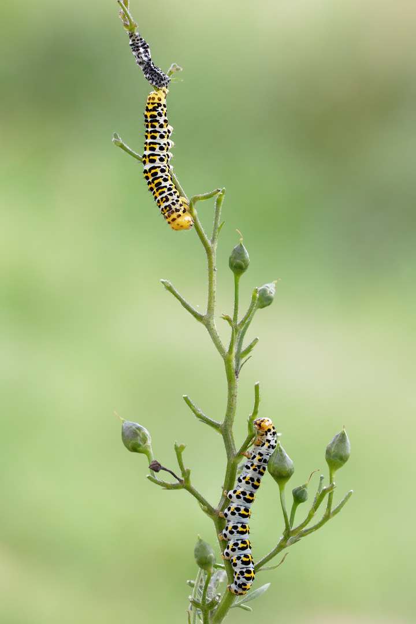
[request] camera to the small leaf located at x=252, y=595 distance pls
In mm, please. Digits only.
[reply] 182
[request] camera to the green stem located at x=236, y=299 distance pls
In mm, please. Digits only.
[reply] 186
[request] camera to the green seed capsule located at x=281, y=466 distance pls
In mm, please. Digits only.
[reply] 178
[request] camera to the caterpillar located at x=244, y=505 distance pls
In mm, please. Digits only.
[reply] 183
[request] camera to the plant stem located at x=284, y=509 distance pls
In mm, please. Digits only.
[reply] 178
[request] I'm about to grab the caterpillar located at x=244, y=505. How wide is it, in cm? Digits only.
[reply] 0.4
